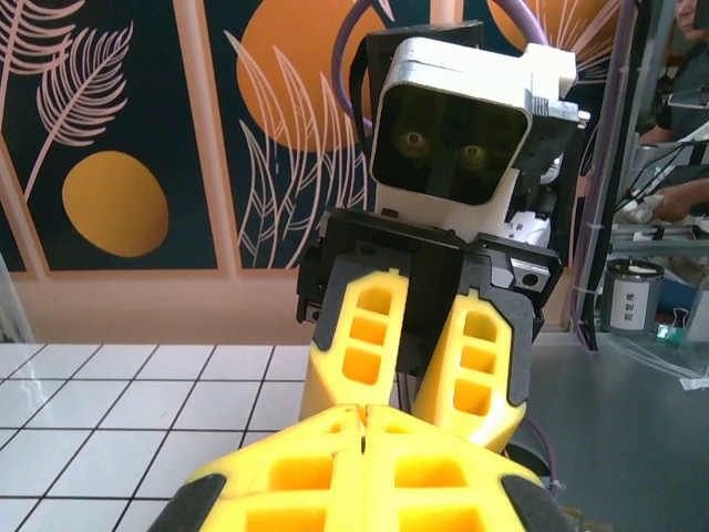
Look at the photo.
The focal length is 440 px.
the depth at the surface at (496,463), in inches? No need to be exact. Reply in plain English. The estimated depth of the surface at (496,463) from the camera is 3 in.
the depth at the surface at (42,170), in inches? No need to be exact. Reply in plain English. The estimated depth of the surface at (42,170) from the camera is 28 in.
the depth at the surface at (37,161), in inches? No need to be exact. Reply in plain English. The estimated depth of the surface at (37,161) from the camera is 27 in.
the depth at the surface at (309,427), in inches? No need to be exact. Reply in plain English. The estimated depth of the surface at (309,427) from the camera is 3 in.
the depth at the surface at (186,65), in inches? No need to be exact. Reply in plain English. The estimated depth of the surface at (186,65) from the camera is 25 in.
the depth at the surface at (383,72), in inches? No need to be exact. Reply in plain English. The estimated depth of the surface at (383,72) from the camera is 8 in.
